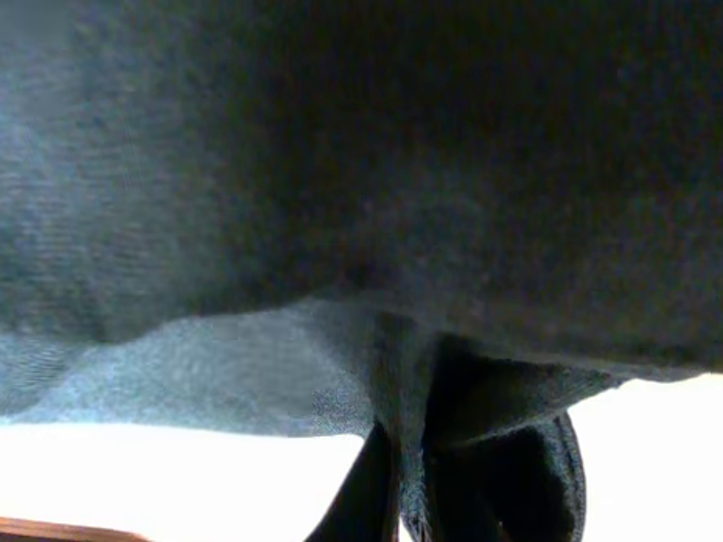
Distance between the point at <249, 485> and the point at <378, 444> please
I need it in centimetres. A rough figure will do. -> Approximately 9 centimetres.
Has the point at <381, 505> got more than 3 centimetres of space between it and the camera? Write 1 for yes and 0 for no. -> 1
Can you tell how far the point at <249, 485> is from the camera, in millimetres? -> I'd say 155 millimetres.
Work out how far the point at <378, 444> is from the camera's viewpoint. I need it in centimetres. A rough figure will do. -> That's 8 centimetres.
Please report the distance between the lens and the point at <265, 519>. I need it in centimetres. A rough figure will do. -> Looks like 17 centimetres.
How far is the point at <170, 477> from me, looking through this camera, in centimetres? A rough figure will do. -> Looks like 16 centimetres.
